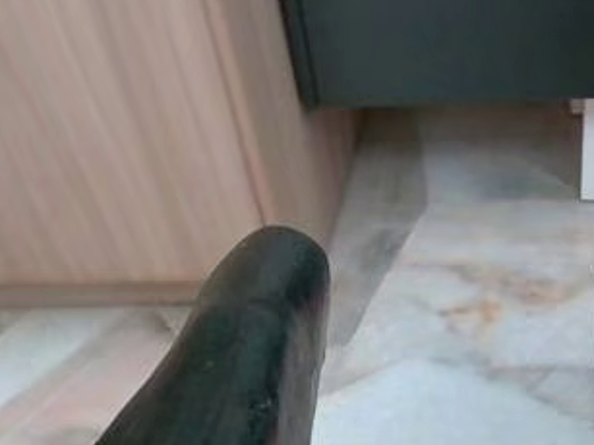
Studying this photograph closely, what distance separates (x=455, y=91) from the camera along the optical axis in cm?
91.4

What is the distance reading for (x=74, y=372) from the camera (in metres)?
1.00

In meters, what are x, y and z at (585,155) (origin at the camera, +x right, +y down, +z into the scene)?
(0.398, -0.093, 1.035)

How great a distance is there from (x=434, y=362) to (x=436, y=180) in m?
0.38

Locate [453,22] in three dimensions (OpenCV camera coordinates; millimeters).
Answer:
(177, -226, 863)

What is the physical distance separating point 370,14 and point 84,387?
0.56 meters

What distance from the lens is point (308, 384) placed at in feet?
0.29

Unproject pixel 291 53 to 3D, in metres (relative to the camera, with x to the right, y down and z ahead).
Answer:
(-0.005, -0.198, 0.925)

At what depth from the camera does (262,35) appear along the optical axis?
83.4 centimetres

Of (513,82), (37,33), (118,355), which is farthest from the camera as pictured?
(118,355)

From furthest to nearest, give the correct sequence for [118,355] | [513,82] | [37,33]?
1. [118,355]
2. [513,82]
3. [37,33]

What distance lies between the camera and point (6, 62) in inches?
32.13

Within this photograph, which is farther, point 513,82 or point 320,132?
point 320,132

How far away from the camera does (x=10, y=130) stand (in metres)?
0.87

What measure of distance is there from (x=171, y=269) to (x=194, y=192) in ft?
0.42

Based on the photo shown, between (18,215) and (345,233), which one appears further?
(345,233)

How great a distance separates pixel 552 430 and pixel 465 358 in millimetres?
140

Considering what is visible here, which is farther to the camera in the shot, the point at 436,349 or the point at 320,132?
the point at 320,132

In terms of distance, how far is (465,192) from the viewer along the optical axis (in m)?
1.16

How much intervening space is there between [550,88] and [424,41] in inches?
6.21

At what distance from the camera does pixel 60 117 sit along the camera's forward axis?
0.84 m

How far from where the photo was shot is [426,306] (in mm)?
977

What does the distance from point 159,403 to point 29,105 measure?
83.1 centimetres
